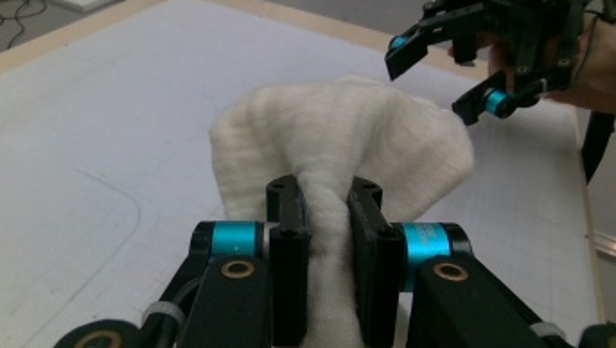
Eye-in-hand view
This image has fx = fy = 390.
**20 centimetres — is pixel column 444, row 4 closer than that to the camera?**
No

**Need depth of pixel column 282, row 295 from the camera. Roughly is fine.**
~8 centimetres

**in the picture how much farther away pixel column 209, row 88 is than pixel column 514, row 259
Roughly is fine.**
~10 centimetres

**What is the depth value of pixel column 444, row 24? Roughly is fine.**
~32 centimetres

